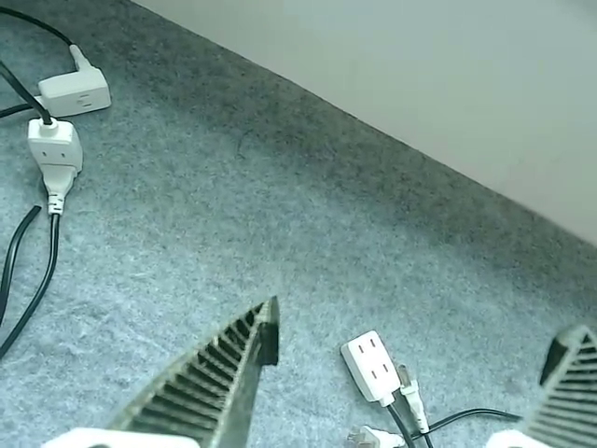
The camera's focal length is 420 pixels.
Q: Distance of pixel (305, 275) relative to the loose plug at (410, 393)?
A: roughly 13.0 cm
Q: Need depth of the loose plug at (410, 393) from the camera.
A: Approximately 34.6 cm.
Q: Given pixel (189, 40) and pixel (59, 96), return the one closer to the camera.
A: Pixel (59, 96) sits closer.
